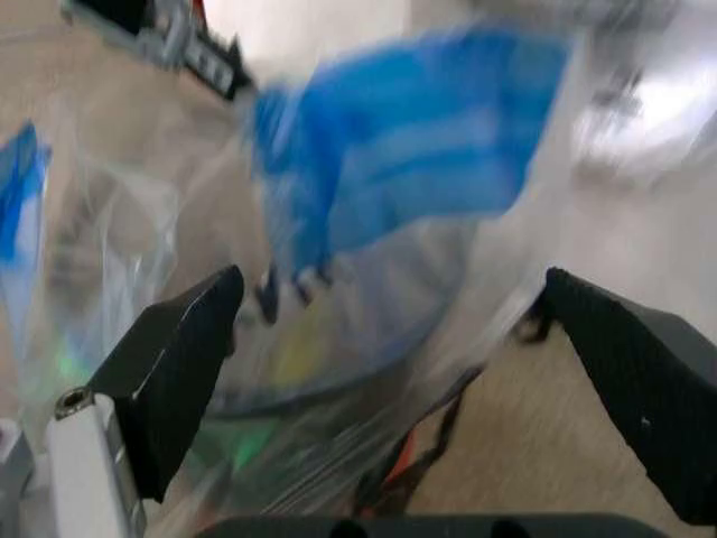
**is point [654, 441] nearer to camera compared to point [579, 500]
Answer yes or no.**
Yes.

**Range to point [468, 408], in cm?**
43.6

**What's the as-the-crow-flies distance from point [632, 33] to point [604, 109], in cm?**
5.0

**Let me know the depth of point [574, 174]. (Unit: cm)**
40.3

**I'd like to know the distance between point [654, 441] and point [468, 408]. (Unit: cm)**
37.6

